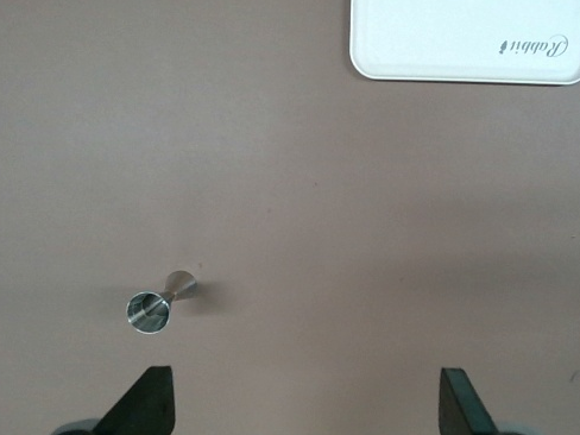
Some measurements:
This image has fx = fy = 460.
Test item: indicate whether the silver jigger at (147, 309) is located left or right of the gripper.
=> I'm going with left.
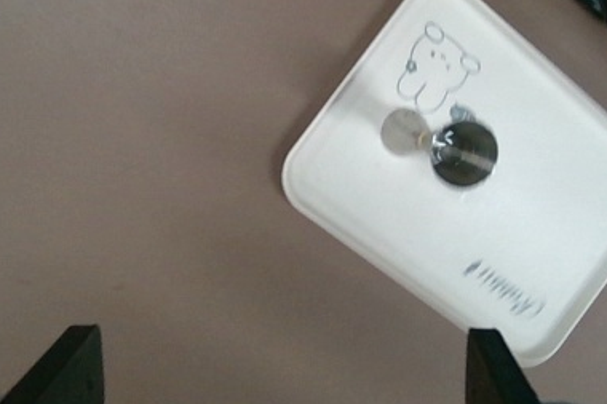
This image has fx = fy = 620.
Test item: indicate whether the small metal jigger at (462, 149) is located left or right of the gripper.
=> I'm going with right.
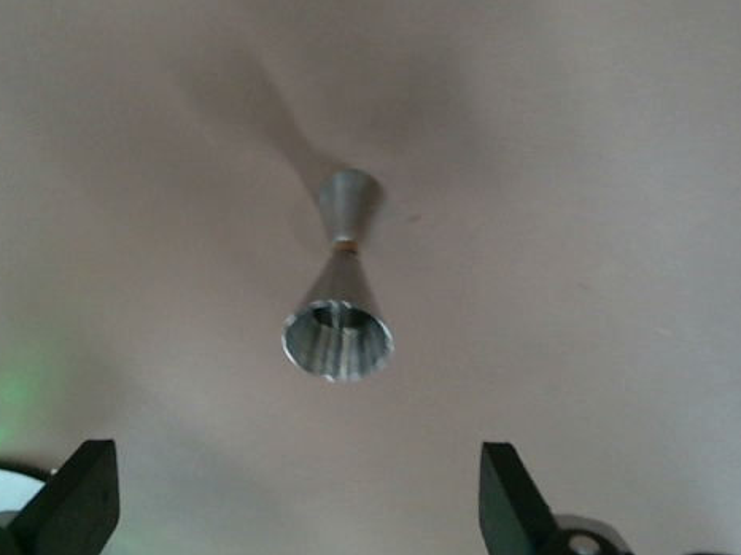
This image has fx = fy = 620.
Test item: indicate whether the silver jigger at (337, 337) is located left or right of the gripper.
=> I'm going with right.
